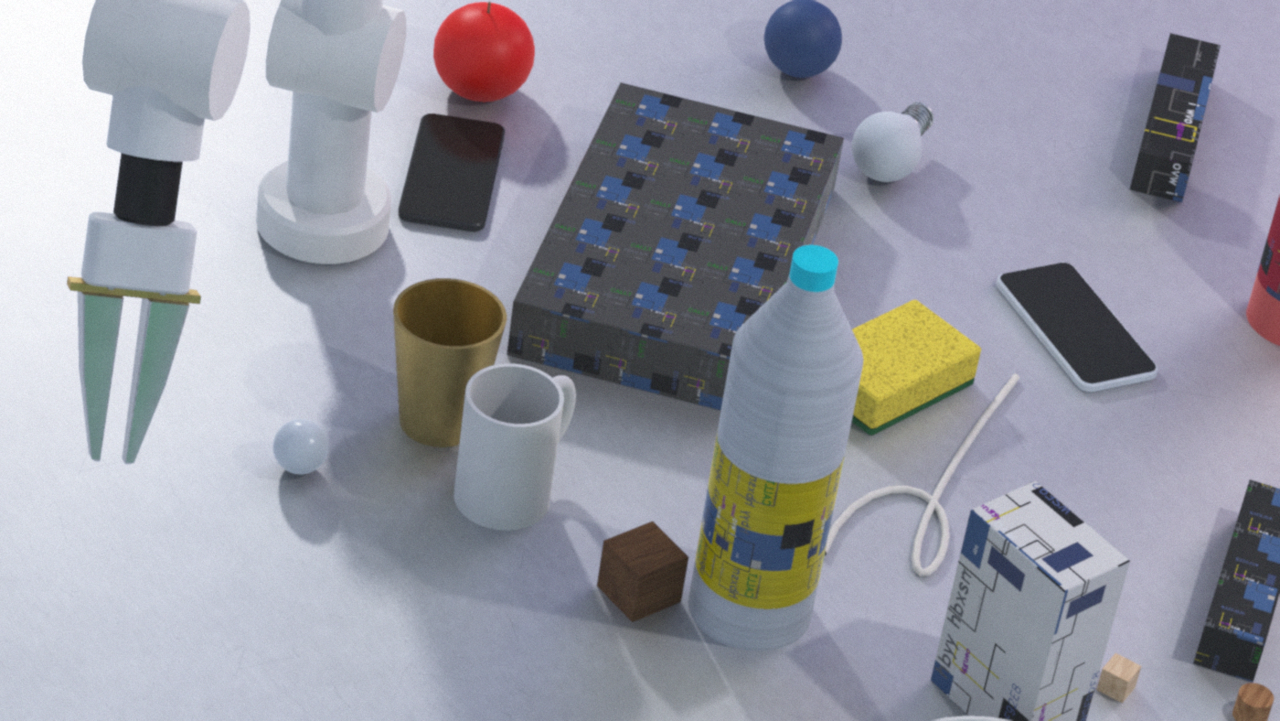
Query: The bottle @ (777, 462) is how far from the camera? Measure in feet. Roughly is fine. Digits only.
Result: 8
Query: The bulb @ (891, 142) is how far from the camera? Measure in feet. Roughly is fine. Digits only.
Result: 9
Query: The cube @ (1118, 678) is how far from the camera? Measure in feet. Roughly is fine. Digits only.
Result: 8
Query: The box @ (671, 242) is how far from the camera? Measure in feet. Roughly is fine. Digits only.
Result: 9
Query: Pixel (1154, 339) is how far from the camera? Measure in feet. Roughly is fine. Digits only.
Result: 9
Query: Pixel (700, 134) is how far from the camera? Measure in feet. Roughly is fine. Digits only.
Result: 9
